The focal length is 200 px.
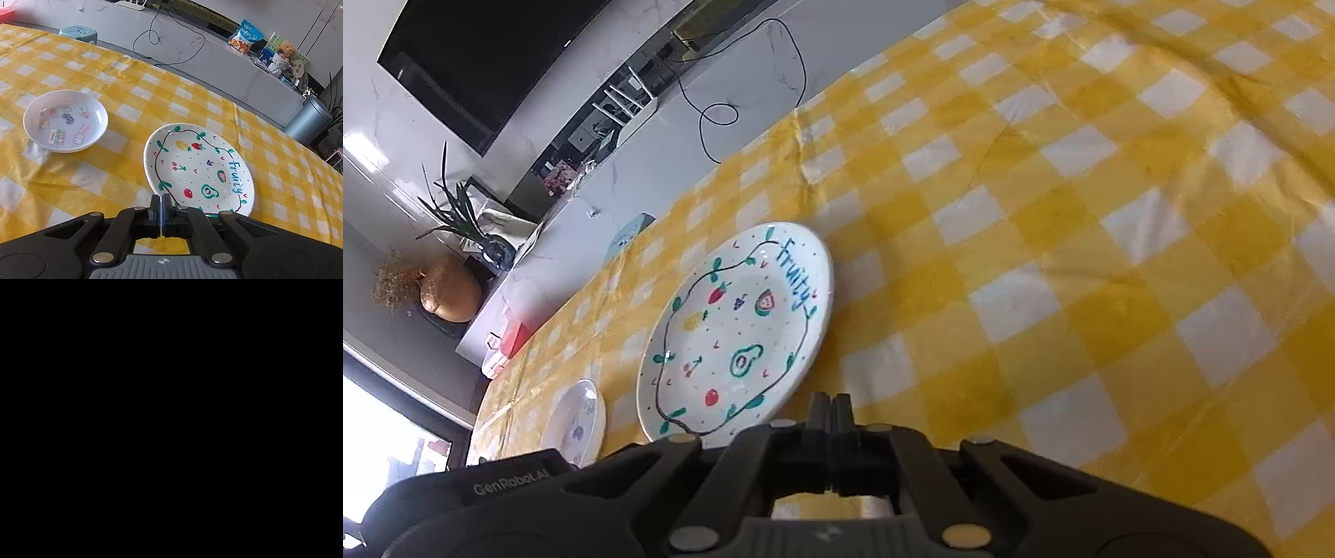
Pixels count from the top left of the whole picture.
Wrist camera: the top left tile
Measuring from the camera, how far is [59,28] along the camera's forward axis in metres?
1.174

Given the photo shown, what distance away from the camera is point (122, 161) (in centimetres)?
19.9

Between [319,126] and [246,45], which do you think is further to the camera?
[246,45]

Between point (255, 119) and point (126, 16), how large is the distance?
1.141m

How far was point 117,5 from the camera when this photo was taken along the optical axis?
1068 millimetres

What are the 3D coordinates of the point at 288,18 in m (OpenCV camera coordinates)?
(0.871, -0.905, 1.109)

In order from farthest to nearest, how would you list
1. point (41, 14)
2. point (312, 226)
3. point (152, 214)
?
point (41, 14) → point (312, 226) → point (152, 214)

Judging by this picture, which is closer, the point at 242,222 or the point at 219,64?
the point at 242,222

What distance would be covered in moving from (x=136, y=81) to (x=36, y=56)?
181 mm

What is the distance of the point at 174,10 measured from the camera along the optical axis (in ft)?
4.163

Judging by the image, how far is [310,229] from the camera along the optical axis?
0.241 meters

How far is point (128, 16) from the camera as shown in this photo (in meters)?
1.112

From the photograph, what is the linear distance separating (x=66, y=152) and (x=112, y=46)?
1.269 metres

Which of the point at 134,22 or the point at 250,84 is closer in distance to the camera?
the point at 134,22

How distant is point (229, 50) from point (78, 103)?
3.945ft

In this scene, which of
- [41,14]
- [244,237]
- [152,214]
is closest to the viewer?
[244,237]

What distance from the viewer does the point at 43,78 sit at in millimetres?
234

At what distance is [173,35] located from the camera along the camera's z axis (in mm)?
1172

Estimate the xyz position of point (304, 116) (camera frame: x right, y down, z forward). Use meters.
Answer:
(0.951, -0.174, 1.213)

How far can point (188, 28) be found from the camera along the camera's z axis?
44.72 inches

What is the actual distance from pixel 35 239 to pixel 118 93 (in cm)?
23.7

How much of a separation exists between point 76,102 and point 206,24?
1.411 meters

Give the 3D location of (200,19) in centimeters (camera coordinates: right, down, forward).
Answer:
(21.8, -88.4, 129.4)
